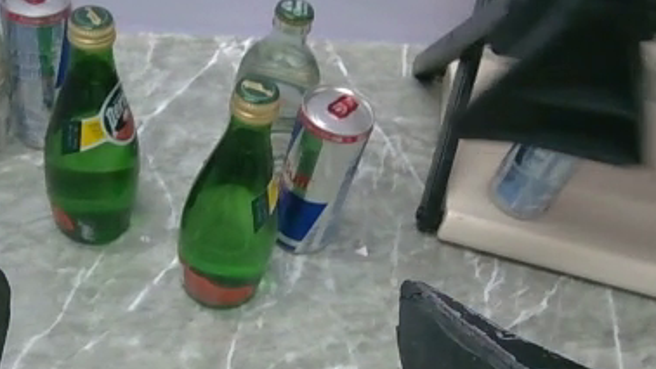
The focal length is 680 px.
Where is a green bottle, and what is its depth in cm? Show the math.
Pixel: (89, 134)
Edges: (47, 124), (134, 124)
Apparent size = 134 - 47 = 87 px
Physical size ≈ 5.7 cm
Depth = focal length · physical size / apparent size = 680 · 5.7 / 87 = 44.6 cm
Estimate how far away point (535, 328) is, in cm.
53.2
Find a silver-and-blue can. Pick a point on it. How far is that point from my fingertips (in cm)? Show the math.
Where the fingertips would meet: pixel (201, 293), depth ≈ 14.9 cm
Silver-and-blue can: pixel (533, 174), depth ≈ 53.6 cm
Ahead = object depth - fingertip depth = 53.6 - 14.9 = 38.7 cm
Right of the fingertips ≈ 24.8 cm
Down from the fingertips ≈ -4.8 cm
Straight-line distance = √(ahead² + right² + down²) = √(38.7² + 24.8² + (-4.8)²) = 46.2 cm
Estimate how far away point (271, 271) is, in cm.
53.2
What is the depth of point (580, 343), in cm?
52.8
